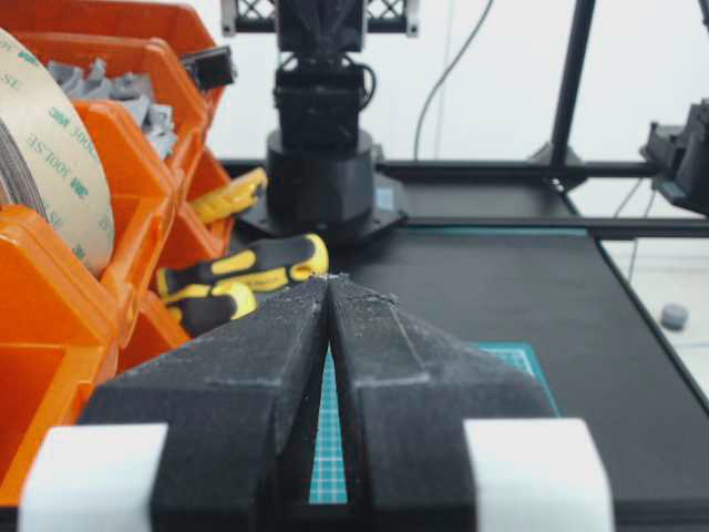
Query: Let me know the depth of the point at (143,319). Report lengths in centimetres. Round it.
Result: 33 cm.
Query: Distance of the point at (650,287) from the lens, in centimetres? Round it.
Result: 207 cm.
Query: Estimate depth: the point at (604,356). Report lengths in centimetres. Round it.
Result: 61 cm.
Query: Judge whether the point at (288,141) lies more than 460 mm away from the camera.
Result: Yes.
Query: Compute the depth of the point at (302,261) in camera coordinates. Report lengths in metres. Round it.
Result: 0.39 m.
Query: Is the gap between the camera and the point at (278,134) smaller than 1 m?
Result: Yes.
